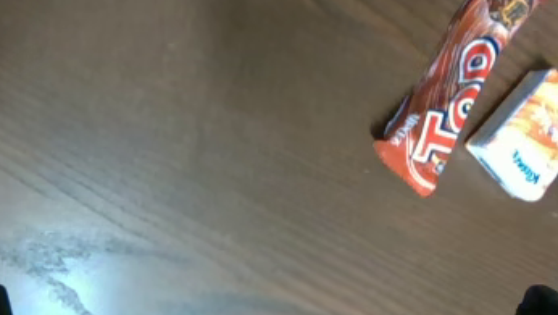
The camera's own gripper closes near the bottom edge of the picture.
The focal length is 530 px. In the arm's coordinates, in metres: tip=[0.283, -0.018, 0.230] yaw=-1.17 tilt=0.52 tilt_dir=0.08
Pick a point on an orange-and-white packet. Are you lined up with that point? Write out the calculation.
Orange-and-white packet: at (416, 142)
Going straight down, the gripper lands at: (193, 194)
Gap right in the picture ≈ 0.135 m
Gap up in the picture ≈ 0.033 m
Picture right, in the arm's axes = (cos(yaw), sin(yaw)) = (cos(-1.17), sin(-1.17)) = (0.390, -0.921)
Picture up, in the arm's axes = (-sin(yaw), cos(yaw)) = (0.921, 0.390)
Move = gap right × picture right + gap up × picture up = 0.135 × (0.390, -0.921) + 0.033 × (0.921, 0.390) = (0.083, -0.111) m
New position = tip + move = (0.283, -0.018) + (0.083, -0.111) = (0.366, -0.129) m
Length of the move = √(0.083² + (-0.111)²) = 0.139 m
Lined up (within 0.02 m)? 0.139 ≥ 0.02, so no
